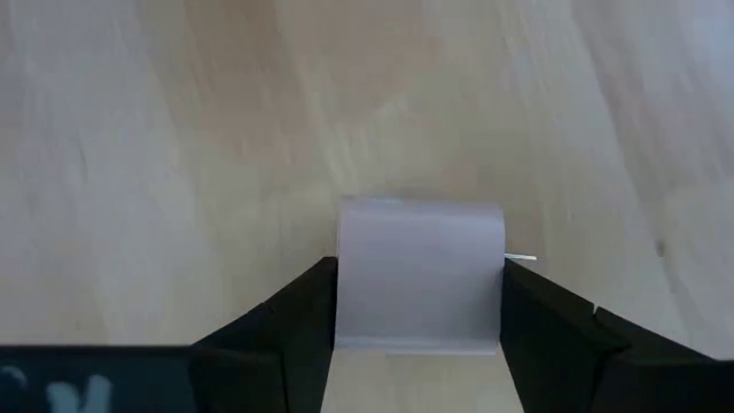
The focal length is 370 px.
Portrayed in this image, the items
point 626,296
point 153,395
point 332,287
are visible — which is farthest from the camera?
point 626,296

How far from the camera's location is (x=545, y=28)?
12.1cm

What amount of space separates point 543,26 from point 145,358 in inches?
5.44

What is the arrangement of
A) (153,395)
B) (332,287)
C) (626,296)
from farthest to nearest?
1. (626,296)
2. (332,287)
3. (153,395)

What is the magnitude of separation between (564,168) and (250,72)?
0.110m

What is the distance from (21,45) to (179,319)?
4.47 inches

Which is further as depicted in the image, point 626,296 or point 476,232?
point 626,296

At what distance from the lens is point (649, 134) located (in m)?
0.119

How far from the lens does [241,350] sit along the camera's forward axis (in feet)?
0.187

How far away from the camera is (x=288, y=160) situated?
0.126m

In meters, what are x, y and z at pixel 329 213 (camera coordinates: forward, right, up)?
(0.124, -0.014, -0.001)

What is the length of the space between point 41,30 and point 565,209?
0.192 m

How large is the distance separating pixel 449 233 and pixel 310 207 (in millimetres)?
51

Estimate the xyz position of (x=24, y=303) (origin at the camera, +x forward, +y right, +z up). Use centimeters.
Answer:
(13.0, -12.3, -3.3)

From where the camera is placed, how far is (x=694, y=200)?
0.117 meters

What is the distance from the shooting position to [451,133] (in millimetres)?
122

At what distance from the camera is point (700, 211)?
0.384 ft

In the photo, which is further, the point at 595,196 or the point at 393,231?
the point at 595,196

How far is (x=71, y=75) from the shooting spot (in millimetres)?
131

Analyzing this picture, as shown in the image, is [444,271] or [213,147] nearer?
[444,271]

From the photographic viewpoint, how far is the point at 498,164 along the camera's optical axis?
121mm

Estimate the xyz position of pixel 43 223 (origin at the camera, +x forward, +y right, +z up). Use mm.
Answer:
(131, -117, -5)

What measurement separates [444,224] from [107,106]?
12.4cm
